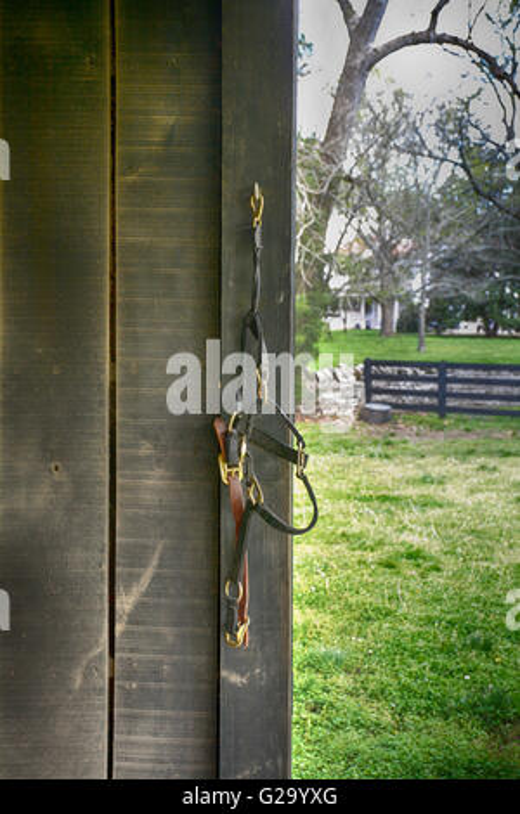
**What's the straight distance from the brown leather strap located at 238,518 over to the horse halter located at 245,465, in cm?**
Straight line: 10.5 cm.

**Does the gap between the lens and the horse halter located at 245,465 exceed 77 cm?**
yes

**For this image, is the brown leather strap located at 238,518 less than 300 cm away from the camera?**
yes

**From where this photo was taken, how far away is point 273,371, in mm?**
1805 mm.

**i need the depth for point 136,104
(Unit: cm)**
That's 184.5 cm.

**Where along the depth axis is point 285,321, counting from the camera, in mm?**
1816 mm from the camera.

